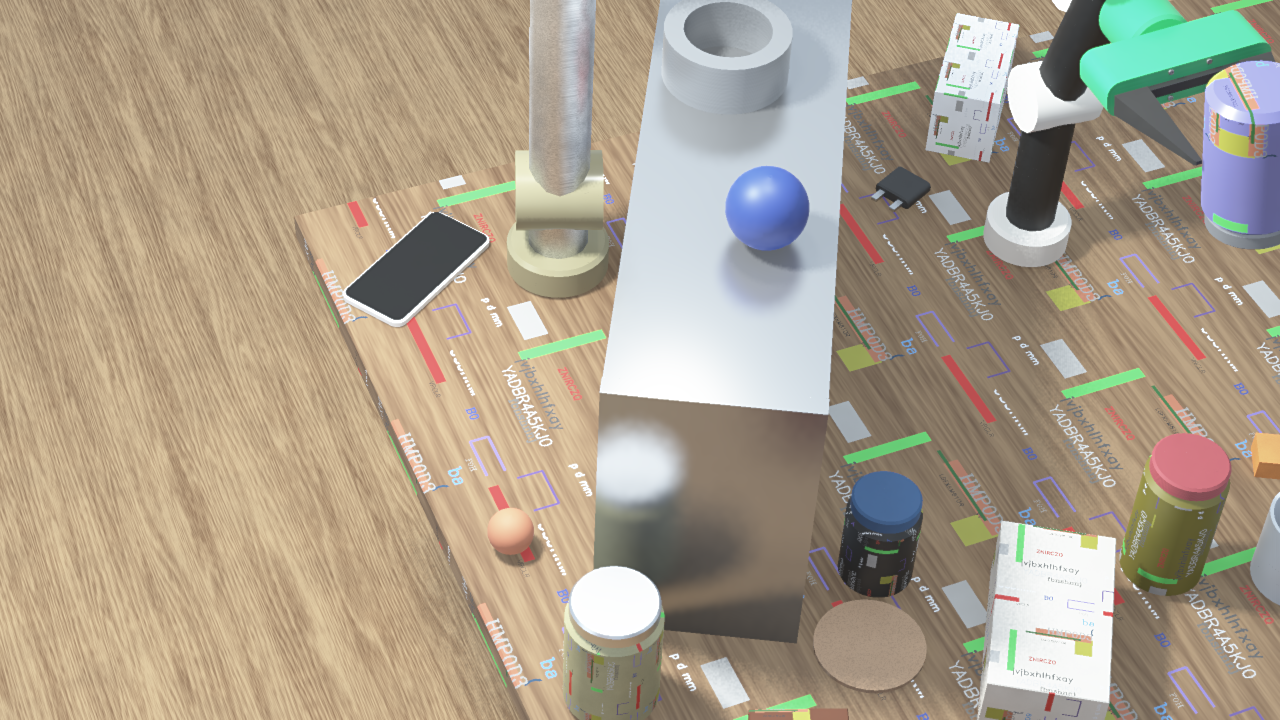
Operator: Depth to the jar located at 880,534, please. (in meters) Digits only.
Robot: 1.93
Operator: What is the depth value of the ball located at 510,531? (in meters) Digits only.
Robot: 1.98
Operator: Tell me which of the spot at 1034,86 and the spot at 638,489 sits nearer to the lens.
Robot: spot at 638,489
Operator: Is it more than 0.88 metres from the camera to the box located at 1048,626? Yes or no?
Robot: yes
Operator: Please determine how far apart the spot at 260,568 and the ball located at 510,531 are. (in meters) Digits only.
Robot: 1.11
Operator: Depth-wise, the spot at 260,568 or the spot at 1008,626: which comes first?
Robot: spot at 1008,626
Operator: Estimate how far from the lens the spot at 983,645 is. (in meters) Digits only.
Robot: 1.95
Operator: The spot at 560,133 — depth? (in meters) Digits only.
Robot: 2.09
